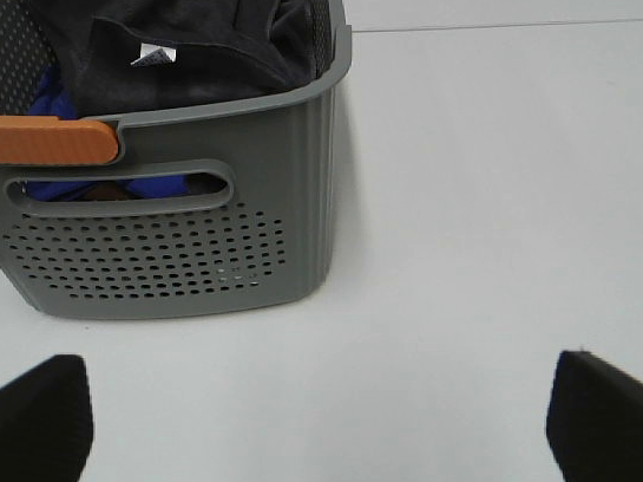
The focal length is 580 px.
### Check: the orange handle at (28, 138) lies to the left of the end effector? Reply YES or NO.
YES.

### What's the distance from the claw tips to the grey perforated basket at (171, 249)?
Roughly 261 mm.

### What's the end-effector-frame vertical offset between the gripper's line and the orange handle at (28, 138)?
Up: 19 mm.

### Is the gripper going to be short of the orange handle at (28, 138) even after moving 400 mm in the direction it points? Reply YES or NO.
NO.

